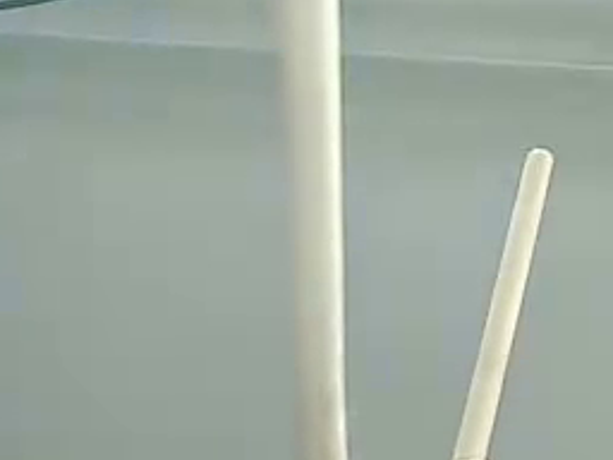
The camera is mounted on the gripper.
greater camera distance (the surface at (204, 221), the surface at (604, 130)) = The surface at (204, 221)
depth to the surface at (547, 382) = 51 centimeters
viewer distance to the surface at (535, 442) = 52 centimeters
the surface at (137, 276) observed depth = 58 centimeters
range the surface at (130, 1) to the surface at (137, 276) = 15 centimeters
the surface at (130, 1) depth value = 50 centimeters
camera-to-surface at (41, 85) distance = 57 centimeters
